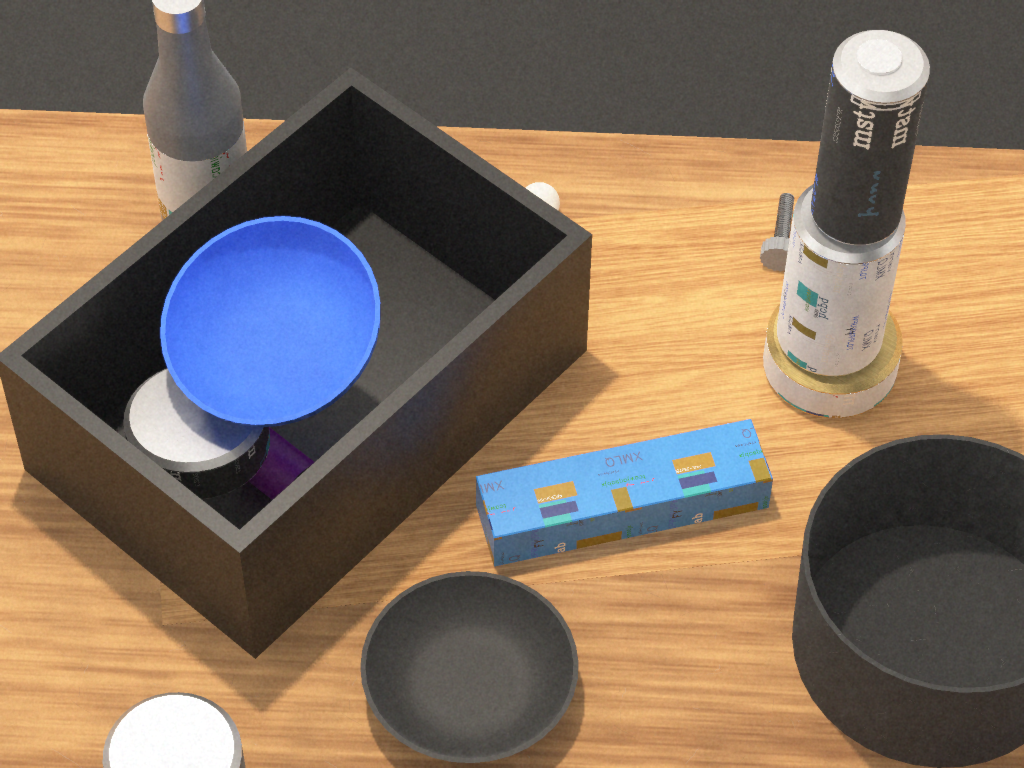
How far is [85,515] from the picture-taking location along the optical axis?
1637 mm

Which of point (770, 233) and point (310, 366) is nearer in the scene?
point (310, 366)

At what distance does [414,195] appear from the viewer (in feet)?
5.647

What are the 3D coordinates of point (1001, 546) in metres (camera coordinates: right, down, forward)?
(0.296, 0.098, 1.629)

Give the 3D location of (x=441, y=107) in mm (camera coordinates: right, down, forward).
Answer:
(-72, -283, 2753)

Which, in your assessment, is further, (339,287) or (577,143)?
(577,143)

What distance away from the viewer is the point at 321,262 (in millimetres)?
1620

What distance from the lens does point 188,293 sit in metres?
1.613

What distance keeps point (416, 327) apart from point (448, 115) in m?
1.050

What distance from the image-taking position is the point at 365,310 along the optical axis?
1.600 metres

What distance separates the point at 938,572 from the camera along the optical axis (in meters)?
1.620

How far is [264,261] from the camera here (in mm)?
1627

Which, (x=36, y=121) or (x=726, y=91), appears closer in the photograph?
(x=36, y=121)

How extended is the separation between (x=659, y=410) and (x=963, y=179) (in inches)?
11.07

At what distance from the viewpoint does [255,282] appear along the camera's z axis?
163.0 centimetres

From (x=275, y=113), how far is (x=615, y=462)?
120.4cm

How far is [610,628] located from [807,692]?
0.401 ft
